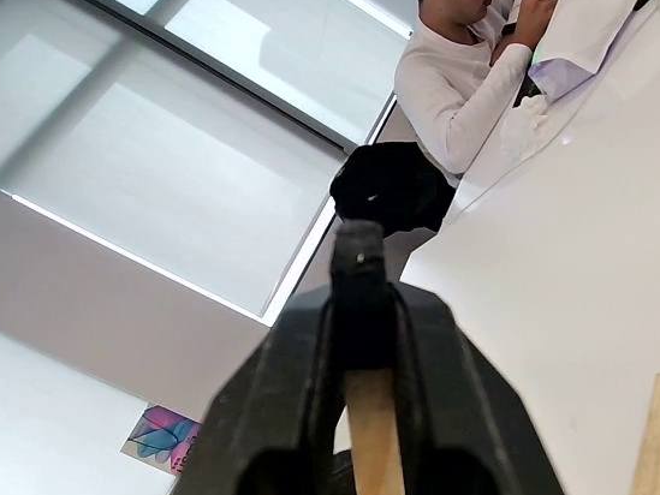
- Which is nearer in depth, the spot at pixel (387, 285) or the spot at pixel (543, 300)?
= spot at pixel (387, 285)
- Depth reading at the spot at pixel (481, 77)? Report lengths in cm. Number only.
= 98.4
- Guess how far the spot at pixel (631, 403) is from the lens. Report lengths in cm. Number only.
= 20.0
